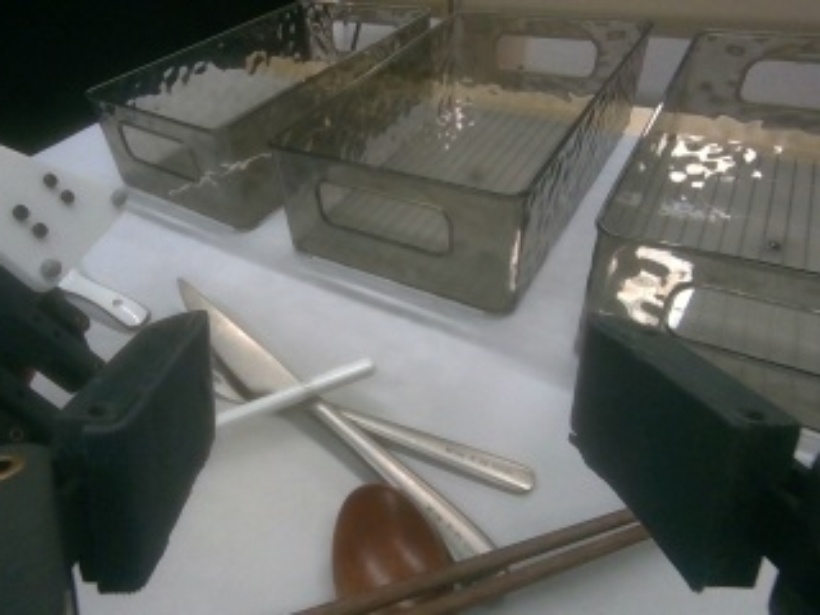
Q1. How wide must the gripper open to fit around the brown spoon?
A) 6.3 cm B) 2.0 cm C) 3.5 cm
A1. C

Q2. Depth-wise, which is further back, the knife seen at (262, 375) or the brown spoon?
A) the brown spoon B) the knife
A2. B

